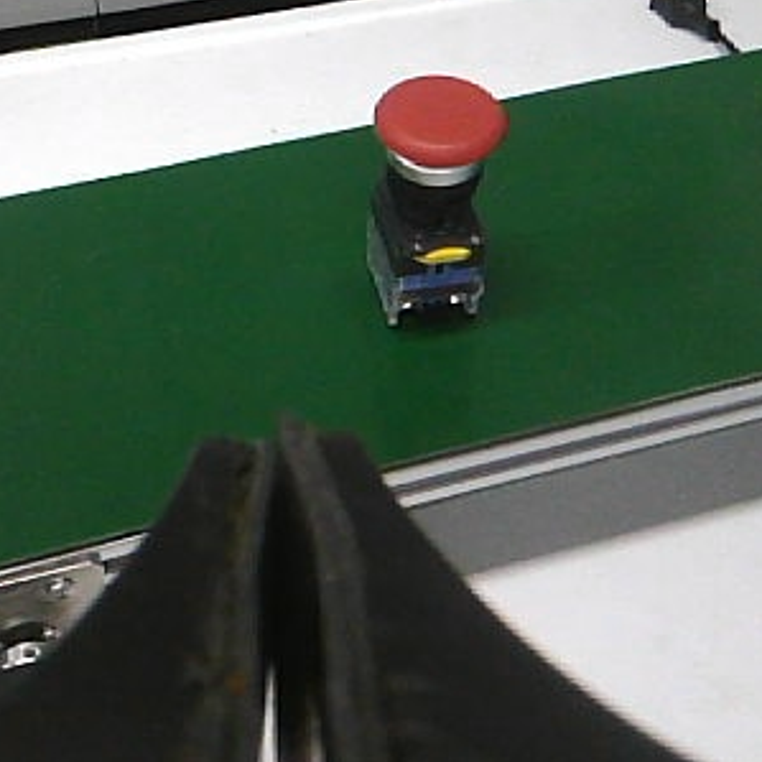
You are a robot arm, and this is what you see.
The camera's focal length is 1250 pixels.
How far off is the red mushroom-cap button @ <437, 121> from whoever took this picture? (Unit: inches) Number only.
13.7
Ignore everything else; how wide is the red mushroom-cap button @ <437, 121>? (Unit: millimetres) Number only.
36
